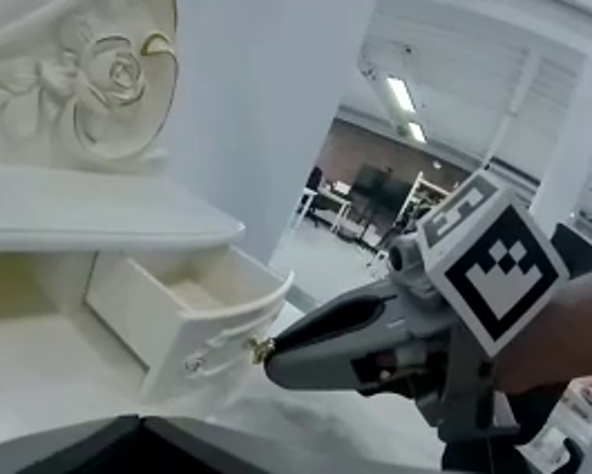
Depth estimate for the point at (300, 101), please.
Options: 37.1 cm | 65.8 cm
65.8 cm
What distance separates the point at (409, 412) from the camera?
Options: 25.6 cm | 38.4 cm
38.4 cm
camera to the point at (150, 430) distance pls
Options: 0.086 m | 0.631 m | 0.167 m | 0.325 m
0.086 m
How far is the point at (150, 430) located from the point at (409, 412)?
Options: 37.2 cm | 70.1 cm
37.2 cm
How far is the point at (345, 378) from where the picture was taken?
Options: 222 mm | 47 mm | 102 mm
222 mm
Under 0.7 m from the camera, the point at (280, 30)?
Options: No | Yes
Yes
